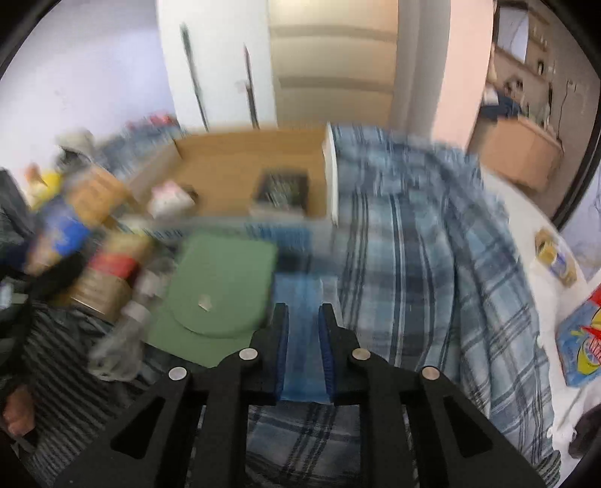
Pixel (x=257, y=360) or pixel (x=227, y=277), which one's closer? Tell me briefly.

Checking pixel (x=227, y=277) against pixel (x=257, y=360), the one with less depth is pixel (x=257, y=360).

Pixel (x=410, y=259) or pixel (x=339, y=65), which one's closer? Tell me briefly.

Checking pixel (x=339, y=65) against pixel (x=410, y=259), the one with less depth is pixel (x=410, y=259).

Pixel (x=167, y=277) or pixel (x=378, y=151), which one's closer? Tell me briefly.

Checking pixel (x=378, y=151) against pixel (x=167, y=277), the one with less depth is pixel (x=167, y=277).

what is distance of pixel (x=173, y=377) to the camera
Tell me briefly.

From where the picture was taken, pixel (x=173, y=377) is about 62 mm away.

